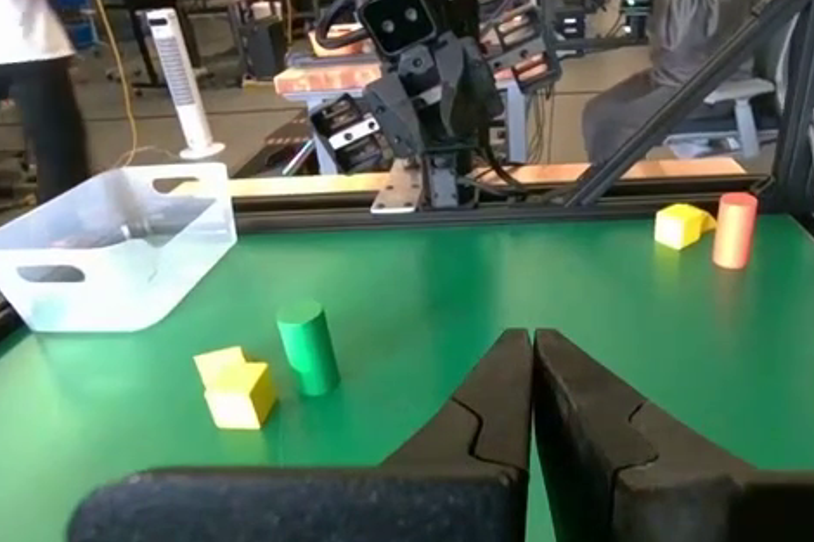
Q1. To push the small yellow block seen at (243, 392) toward the gripper, which side of it should your hand go on, right or left, as seen from the camera?
A1. left

Q2. Coming at the green cylinder seen at (300, 321) from the side opposite the gripper: is that from the right or left in the image?
A2. left

Q3. Poking the small yellow block seen at (243, 392) so it moves toward the image's vertical centre line: left or right side?
A3. left

